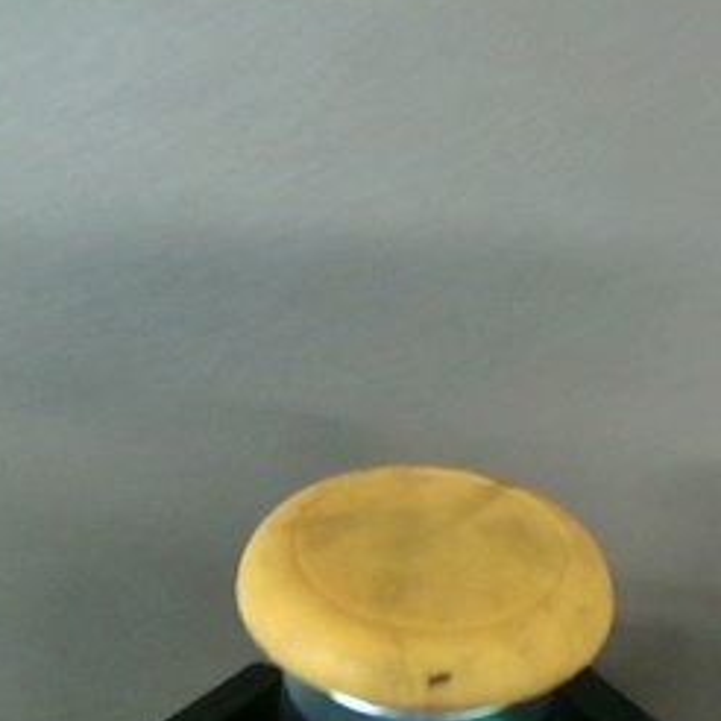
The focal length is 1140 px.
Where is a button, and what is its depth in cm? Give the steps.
Pixel: (429, 590)
Edge pixels: (235, 590), (614, 590)
Size in pixels = 614 − 235 = 379 px
Actual size ≈ 4.1 cm
Depth = focal length × actual size / size in pixels = 1140 × 4.1 / 379 = 12.3 cm
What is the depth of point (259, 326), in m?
0.197
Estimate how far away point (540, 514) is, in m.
0.134
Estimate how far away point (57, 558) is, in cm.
20.5
